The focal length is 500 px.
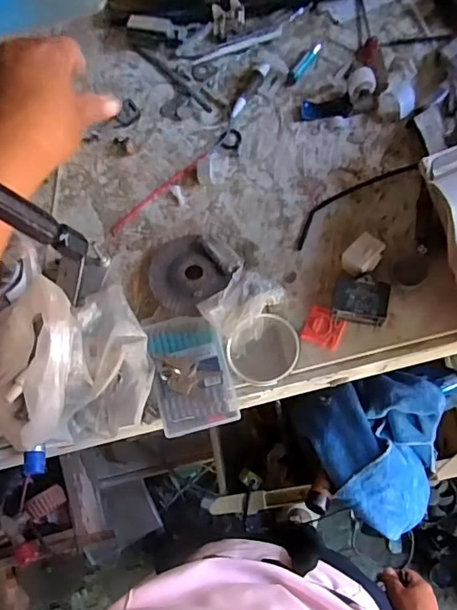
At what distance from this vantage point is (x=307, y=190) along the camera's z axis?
0.510m

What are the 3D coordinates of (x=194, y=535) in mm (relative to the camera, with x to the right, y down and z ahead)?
(-92, 609, 1221)

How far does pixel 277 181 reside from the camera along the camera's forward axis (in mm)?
517

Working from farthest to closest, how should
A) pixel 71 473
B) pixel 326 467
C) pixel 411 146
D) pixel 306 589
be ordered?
pixel 71 473, pixel 326 467, pixel 411 146, pixel 306 589

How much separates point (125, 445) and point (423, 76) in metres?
0.647

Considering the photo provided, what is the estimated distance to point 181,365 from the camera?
0.447 meters

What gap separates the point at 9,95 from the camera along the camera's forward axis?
0.378 meters

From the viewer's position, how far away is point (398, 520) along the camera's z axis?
585mm

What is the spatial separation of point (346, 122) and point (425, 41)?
11.0cm

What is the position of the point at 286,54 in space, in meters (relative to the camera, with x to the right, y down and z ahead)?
(0.056, -0.229, 0.564)

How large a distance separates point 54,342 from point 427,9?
471 millimetres

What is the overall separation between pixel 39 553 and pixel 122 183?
0.521m

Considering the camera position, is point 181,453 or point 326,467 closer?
point 326,467

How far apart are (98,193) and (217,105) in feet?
0.469

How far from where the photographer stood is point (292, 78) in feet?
1.797

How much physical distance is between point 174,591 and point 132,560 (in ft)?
3.177

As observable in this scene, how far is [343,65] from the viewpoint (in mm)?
550

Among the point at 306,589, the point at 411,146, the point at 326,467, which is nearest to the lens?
the point at 306,589

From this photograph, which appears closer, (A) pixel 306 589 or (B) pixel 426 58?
(A) pixel 306 589

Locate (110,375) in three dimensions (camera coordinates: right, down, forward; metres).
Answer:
(-0.098, 0.061, 0.411)

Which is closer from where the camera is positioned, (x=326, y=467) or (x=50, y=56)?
(x=50, y=56)

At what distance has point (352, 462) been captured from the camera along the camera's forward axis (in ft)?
1.961

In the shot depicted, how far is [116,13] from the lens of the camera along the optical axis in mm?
593
